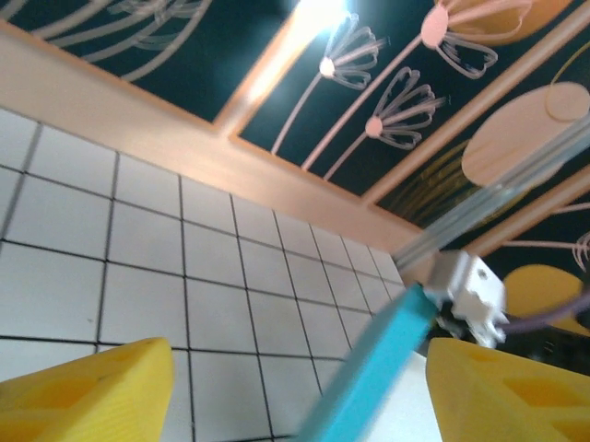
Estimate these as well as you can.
the spot at (98, 395) distance from lens	6.3 centimeters
the spot at (416, 273) z-depth	95.1 centimeters
line length the spot at (156, 165) to the spot at (23, 355)	33.5 centimeters
farther of the spot at (415, 239) and the spot at (156, 165)	The spot at (415, 239)
